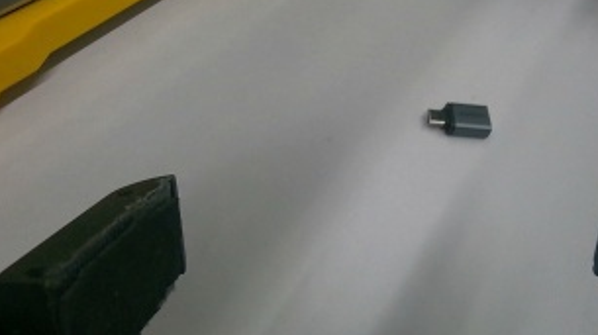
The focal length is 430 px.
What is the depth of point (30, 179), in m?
0.152
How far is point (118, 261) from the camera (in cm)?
6.7
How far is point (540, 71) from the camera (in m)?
0.219
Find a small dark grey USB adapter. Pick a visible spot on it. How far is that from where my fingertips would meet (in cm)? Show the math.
Where the fingertips would meet: pixel (387, 191), depth ≈ 11.4 cm
Small dark grey USB adapter: pixel (461, 118), depth ≈ 18.3 cm
Forward = object depth - fingertip depth = 18.3 - 11.4 = 6.9 cm
Right of the fingertips ≈ 3.8 cm
Down from the fingertips ≈ -2.7 cm
Total distance = √(forward² + right² + down²) = √(6.9² + 3.8² + (-2.7)²) = 8.3 cm
